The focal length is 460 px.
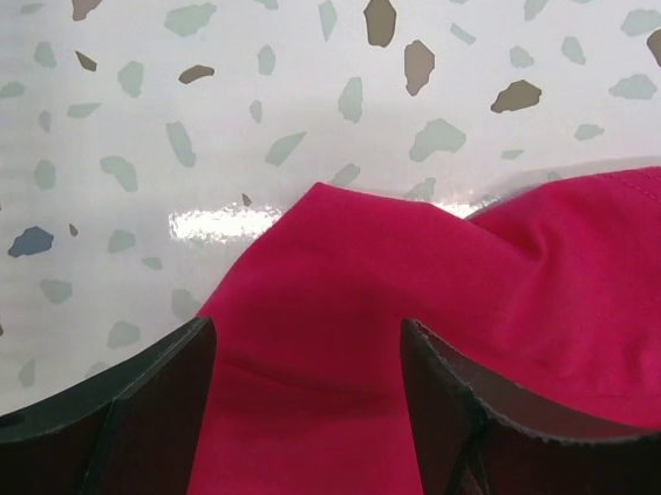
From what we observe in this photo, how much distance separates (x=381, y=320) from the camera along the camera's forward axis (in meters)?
0.169

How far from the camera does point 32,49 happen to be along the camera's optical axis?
0.599 feet

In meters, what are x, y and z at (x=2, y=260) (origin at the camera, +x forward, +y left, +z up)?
(0.186, 0.135, -0.005)

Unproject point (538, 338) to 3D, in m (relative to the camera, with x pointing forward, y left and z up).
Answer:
(0.162, -0.074, -0.033)

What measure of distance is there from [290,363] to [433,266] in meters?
0.063

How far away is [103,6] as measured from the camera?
18.1cm

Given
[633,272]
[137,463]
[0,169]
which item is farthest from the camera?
[0,169]

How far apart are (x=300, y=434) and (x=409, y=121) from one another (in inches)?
5.03

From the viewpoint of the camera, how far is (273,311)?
169 mm

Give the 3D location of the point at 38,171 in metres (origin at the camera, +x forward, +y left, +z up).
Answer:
(0.184, 0.119, 0.031)

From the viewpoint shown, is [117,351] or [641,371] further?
[117,351]

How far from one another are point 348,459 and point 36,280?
145 millimetres

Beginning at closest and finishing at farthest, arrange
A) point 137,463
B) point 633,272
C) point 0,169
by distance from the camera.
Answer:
point 137,463, point 633,272, point 0,169

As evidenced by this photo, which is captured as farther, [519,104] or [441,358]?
[519,104]

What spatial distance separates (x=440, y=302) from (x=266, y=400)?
75 millimetres

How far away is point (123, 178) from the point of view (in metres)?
0.182

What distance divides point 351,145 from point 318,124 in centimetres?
1.5

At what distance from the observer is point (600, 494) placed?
1.86 inches

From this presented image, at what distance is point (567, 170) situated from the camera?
0.175m

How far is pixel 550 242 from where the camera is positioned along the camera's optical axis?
156mm

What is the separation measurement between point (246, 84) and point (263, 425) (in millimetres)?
132

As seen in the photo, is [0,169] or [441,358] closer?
[441,358]

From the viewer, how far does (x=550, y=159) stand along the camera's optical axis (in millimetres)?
175
